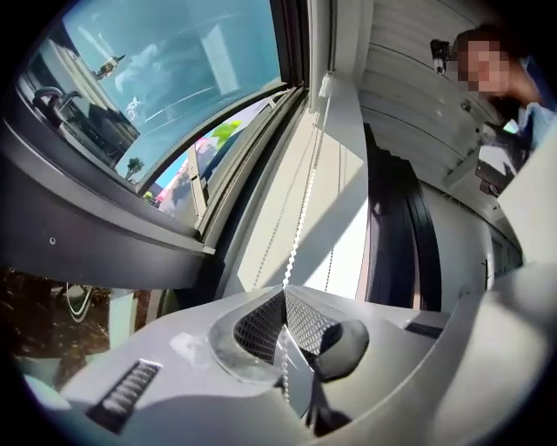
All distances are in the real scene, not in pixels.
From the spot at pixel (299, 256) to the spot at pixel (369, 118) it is 192.9 cm.
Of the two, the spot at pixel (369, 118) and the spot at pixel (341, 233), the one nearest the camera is the spot at pixel (341, 233).
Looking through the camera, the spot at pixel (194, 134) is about 34.3 cm away.
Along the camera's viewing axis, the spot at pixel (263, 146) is 30.4 cm out.
